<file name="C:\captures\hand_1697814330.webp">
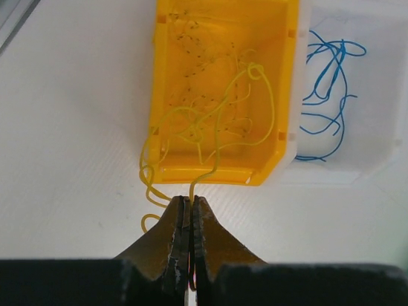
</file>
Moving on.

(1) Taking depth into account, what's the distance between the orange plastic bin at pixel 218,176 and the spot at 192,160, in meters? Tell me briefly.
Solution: The distance is about 0.032 metres.
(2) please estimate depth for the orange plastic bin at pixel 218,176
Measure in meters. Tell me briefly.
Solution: That's 0.323 metres.
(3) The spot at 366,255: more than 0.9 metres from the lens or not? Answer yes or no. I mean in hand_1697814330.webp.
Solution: no
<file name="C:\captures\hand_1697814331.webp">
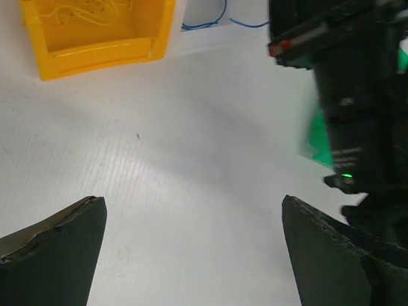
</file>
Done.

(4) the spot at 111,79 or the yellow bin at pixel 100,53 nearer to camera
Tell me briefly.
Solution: The yellow bin at pixel 100,53, it seems.
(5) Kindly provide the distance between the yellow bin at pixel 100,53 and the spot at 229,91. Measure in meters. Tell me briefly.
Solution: Approximately 0.173 metres.
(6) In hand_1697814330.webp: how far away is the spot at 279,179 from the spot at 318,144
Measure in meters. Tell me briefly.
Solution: Just about 0.077 metres.
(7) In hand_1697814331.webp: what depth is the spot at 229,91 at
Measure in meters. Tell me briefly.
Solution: 0.408 metres.
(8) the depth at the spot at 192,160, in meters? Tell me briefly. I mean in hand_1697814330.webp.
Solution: Depth: 0.331 metres.
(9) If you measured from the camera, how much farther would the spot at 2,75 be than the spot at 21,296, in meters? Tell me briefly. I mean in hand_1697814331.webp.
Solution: Depth difference is 0.211 metres.
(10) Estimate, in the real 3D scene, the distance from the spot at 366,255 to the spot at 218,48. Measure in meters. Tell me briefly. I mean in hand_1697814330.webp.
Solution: Around 0.319 metres, point to point.
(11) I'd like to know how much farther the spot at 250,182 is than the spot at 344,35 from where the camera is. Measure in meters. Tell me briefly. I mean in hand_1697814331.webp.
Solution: Just about 0.220 metres.
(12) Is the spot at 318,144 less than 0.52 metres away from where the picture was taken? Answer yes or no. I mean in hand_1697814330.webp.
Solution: yes
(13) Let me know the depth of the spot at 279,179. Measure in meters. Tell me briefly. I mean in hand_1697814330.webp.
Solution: Maybe 0.338 metres.
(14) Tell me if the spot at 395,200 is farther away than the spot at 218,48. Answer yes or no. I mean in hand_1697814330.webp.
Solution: yes
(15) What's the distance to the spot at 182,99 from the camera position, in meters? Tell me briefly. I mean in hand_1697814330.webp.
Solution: Depth: 0.337 metres.
